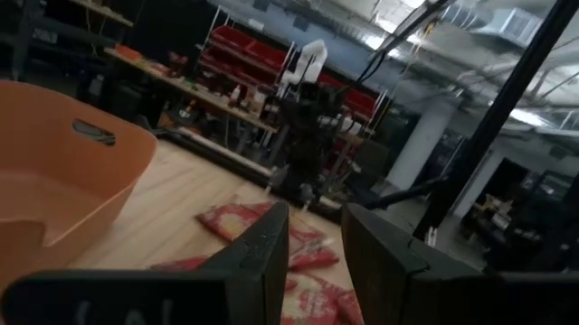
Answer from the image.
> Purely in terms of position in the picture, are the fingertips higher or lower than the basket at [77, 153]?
Lower.
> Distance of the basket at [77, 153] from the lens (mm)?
About 395 millimetres.
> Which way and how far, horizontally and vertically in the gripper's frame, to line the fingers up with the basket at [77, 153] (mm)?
Left: 303 millimetres / down: 64 millimetres.
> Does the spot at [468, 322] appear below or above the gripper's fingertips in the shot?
Below.
